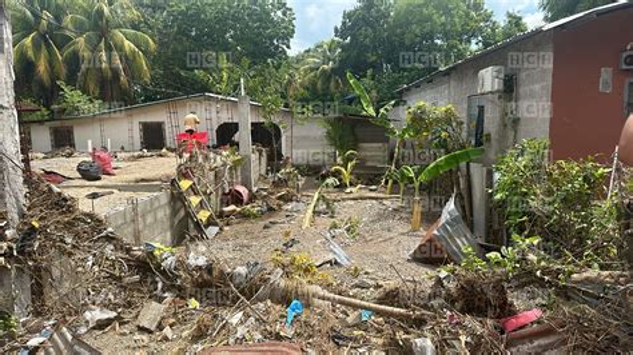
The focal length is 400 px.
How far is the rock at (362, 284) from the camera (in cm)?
566.4
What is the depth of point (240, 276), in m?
5.191
